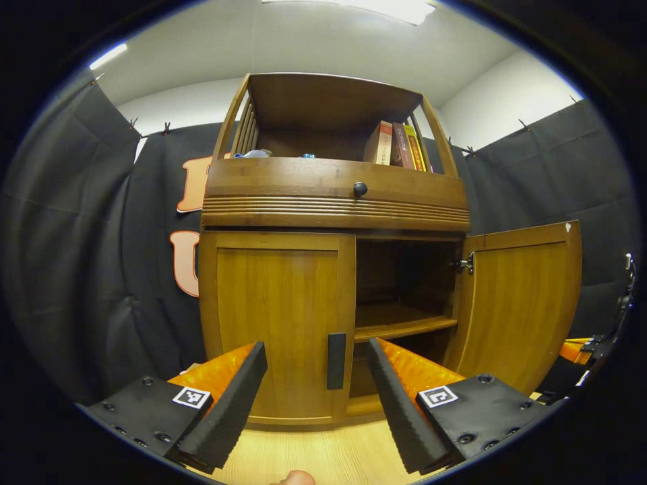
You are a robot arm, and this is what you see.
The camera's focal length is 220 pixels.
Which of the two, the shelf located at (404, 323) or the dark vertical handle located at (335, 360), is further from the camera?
shelf
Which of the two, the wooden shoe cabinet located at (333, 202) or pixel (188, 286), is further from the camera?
pixel (188, 286)
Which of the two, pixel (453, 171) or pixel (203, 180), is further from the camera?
pixel (203, 180)
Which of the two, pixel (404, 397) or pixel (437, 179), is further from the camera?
pixel (437, 179)
